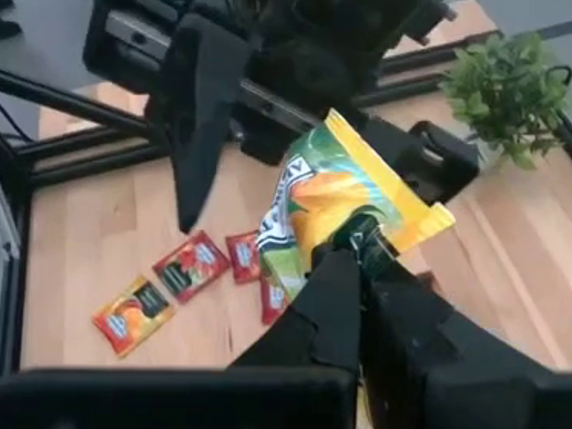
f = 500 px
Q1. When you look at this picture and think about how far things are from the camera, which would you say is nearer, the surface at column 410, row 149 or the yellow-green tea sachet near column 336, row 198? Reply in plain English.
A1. The yellow-green tea sachet near column 336, row 198 is closest.

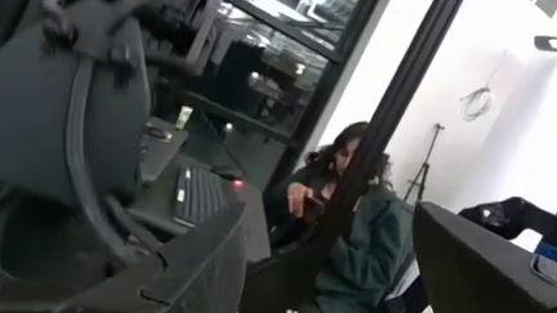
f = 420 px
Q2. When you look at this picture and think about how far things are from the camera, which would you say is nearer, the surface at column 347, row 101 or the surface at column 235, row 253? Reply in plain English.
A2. The surface at column 235, row 253 is closest.

